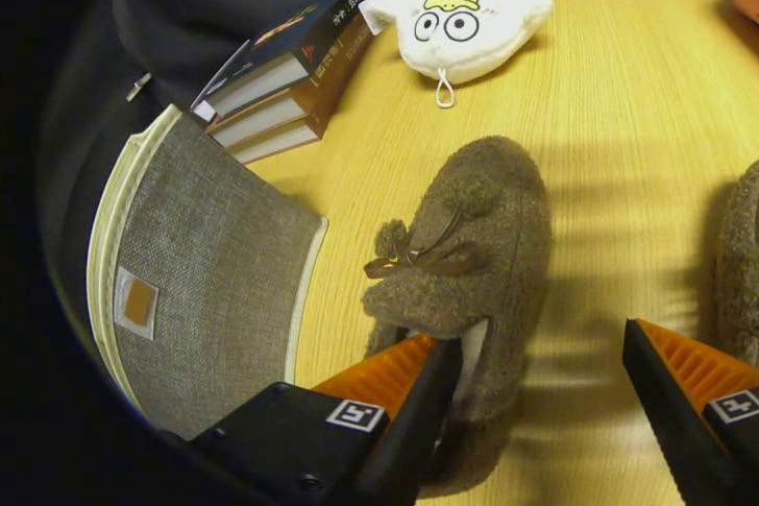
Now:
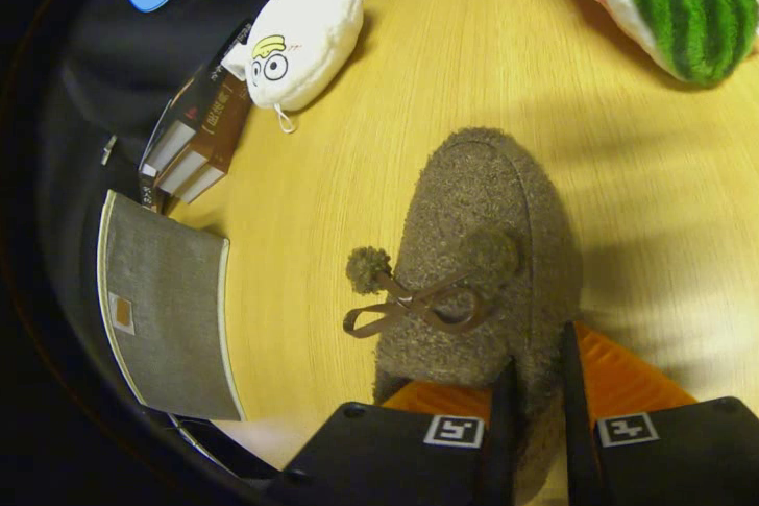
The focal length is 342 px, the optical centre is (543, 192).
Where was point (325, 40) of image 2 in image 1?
[525, 16]
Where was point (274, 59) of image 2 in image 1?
[461, 17]
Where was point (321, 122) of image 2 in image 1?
[495, 105]
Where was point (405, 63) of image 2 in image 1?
[606, 68]
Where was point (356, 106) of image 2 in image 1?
[552, 98]
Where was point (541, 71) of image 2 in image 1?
[758, 112]
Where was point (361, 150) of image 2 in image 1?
[578, 146]
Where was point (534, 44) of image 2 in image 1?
[742, 86]
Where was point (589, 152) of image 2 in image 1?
out of view
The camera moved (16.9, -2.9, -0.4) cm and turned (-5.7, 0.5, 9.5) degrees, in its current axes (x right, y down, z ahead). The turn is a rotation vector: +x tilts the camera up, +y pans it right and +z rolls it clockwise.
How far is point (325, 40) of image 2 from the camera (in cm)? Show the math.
Same point in image 1: (525, 16)
Lens distortion: too large to triangulate
Depth by eye ≈ 26.8 cm
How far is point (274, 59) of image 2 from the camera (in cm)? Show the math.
Same point in image 1: (461, 17)
Lens distortion: too large to triangulate
Depth by eye ≈ 24.3 cm
